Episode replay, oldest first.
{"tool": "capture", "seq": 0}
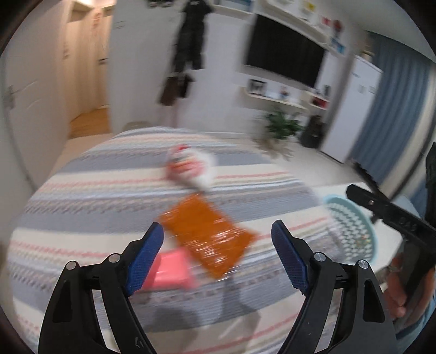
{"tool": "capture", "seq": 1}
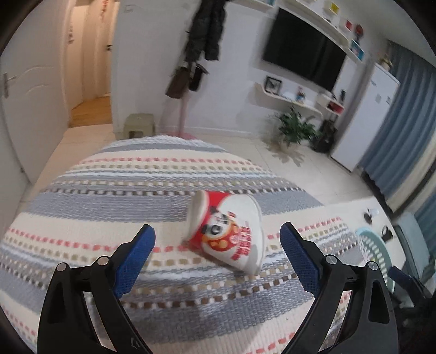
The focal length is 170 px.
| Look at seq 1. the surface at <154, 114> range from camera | 1471 mm. |
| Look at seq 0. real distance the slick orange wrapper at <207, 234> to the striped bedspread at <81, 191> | 217 mm. |
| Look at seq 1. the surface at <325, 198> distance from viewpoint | 1455 mm. |
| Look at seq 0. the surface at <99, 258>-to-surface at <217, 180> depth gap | 138 mm. |
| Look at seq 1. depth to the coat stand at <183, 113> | 1342 mm. |
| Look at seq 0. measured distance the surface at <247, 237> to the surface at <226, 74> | 1721 mm. |
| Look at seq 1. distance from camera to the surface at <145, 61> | 1081 mm. |
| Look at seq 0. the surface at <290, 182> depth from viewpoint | 322 mm. |
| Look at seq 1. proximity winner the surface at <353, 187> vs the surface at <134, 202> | The surface at <134, 202>. |
